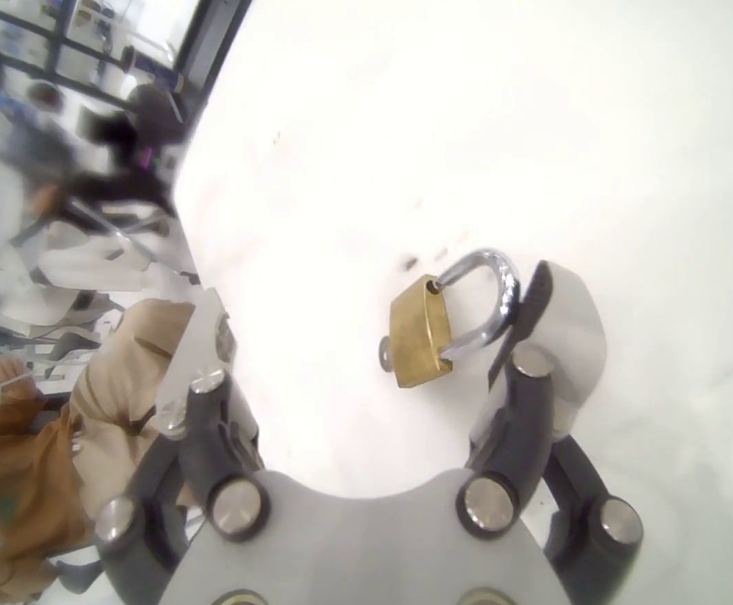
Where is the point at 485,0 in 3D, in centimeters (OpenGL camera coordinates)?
(6.2, 15.8, -15.5)

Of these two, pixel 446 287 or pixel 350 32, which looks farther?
pixel 350 32

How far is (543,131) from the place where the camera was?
0.138m

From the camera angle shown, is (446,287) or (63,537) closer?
(446,287)

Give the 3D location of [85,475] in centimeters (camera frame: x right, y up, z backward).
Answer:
(-63.7, -39.2, -74.9)

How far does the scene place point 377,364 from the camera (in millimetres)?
198

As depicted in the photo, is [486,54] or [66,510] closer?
[486,54]

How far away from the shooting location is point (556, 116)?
0.441 ft

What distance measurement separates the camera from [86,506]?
2.457 feet

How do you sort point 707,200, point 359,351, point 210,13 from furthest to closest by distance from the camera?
point 210,13
point 359,351
point 707,200

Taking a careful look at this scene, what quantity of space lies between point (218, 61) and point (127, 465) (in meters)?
1.038

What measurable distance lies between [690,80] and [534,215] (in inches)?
2.80

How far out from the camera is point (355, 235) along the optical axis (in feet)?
0.701

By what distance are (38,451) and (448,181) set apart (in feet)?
3.786

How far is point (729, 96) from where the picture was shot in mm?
96

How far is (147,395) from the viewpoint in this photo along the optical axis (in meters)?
0.749

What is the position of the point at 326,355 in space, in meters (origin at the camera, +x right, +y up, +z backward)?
(-0.027, -0.035, -0.229)

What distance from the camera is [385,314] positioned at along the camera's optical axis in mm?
195

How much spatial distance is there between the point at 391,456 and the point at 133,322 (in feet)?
2.458

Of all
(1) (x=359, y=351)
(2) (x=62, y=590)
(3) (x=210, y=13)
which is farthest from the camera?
(3) (x=210, y=13)

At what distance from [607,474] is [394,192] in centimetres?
16.8

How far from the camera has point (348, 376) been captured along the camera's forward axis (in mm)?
215

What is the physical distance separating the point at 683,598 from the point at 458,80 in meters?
0.242
